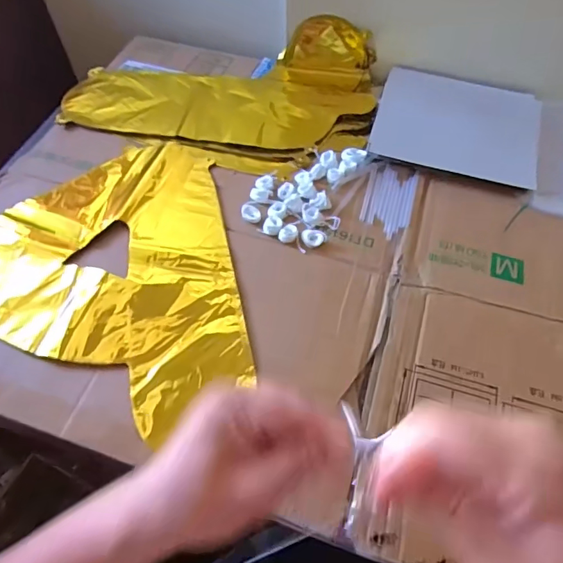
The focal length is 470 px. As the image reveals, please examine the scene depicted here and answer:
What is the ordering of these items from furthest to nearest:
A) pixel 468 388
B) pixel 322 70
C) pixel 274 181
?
pixel 322 70 → pixel 274 181 → pixel 468 388

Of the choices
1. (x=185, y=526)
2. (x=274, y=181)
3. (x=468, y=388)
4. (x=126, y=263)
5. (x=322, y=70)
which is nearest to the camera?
(x=185, y=526)

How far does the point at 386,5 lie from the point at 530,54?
21.8cm

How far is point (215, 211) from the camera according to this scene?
0.53 meters

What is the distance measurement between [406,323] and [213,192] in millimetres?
264

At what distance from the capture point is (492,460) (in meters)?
0.17

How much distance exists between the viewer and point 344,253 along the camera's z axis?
499 mm

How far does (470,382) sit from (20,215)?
1.660 feet

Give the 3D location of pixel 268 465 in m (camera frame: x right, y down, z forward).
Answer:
(-0.006, 0.092, 0.235)

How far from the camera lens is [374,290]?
1.558ft

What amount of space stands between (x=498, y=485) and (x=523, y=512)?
1.1 centimetres

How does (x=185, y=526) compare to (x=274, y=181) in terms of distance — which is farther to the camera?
(x=274, y=181)

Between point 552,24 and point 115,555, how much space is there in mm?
758

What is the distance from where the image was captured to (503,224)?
524 millimetres

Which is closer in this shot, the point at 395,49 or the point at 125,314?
the point at 125,314

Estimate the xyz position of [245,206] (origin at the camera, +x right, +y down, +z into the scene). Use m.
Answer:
(-0.040, -0.085, 0.524)

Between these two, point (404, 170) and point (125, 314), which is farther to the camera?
point (404, 170)

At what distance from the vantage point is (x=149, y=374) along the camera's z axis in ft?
1.40

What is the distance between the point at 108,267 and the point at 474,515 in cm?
41.4

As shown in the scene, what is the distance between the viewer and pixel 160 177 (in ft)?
1.81

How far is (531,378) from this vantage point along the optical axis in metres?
0.43

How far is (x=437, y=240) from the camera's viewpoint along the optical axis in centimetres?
50.9

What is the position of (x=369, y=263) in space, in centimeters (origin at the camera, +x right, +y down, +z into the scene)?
(9.3, -2.0, 49.3)
